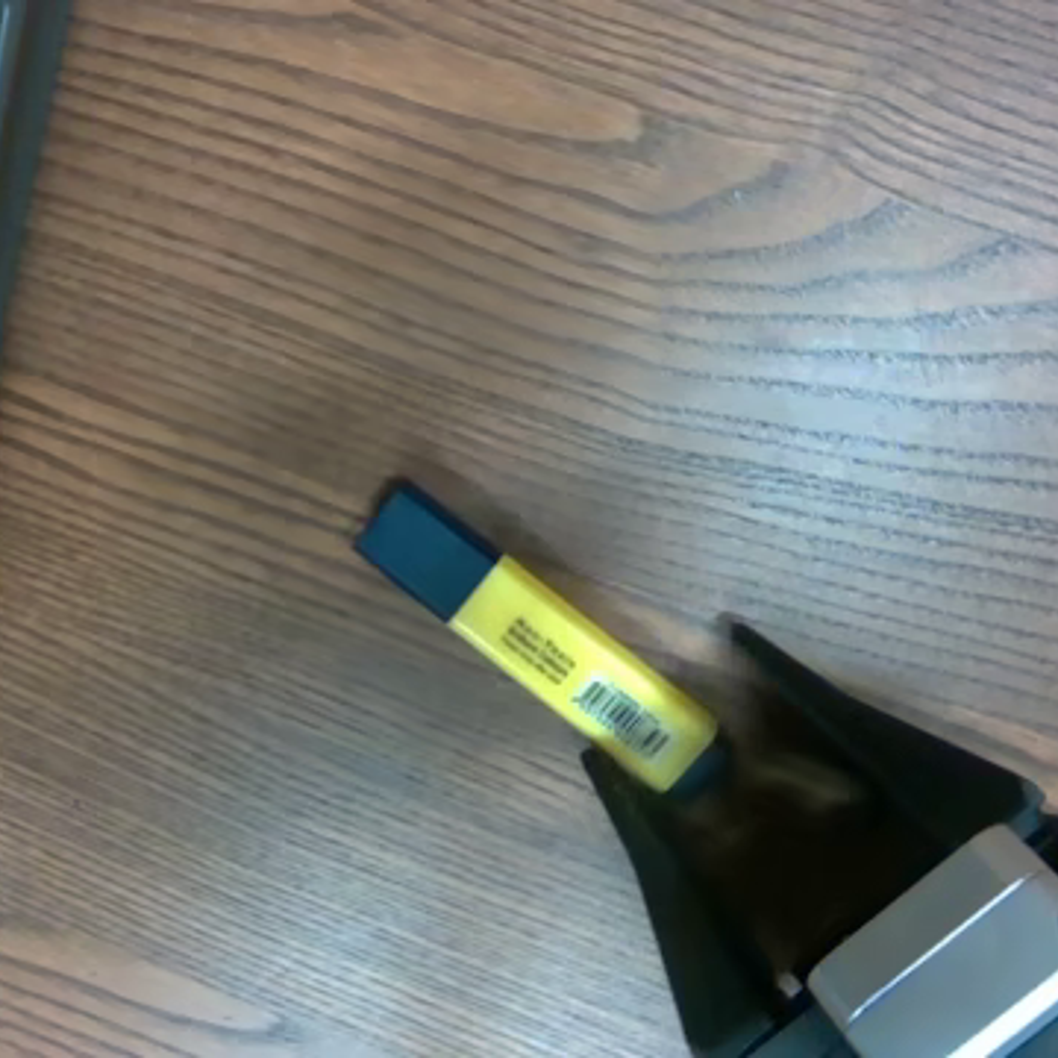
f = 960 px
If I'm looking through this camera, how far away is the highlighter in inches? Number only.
9.9
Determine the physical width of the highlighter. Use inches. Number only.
1.0
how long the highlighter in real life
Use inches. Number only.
4.7
